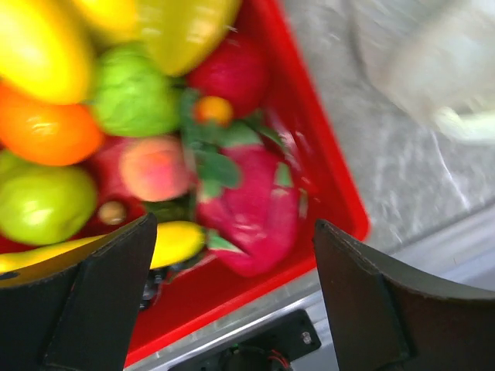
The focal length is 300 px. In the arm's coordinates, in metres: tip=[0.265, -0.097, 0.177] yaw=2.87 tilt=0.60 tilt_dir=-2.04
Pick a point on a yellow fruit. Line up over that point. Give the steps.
Yellow fruit: at (45, 50)
Spot straight below the gripper: (224, 180)
Gap right in the image ≈ -0.096 m
Gap up in the image ≈ 0.082 m
Image right, in the arm's axes = (cos(yaw), sin(yaw)) = (cos(2.87), sin(2.87)) = (-0.963, 0.268)
Image up, in the arm's axes = (-sin(yaw), cos(yaw)) = (-0.268, -0.963)
Move = gap right · image right + gap up · image up = -0.096 · (-0.963, 0.268) + 0.082 · (-0.268, -0.963) = (0.070, -0.105) m
Goal = tip + move = (0.265, -0.097) + (0.070, -0.105) = (0.335, -0.202) m
Distance to move = √(0.070² + (-0.105)²) = 0.126 m
Already lined up (within 0.02 m)? 0.126 ≥ 0.02, so no
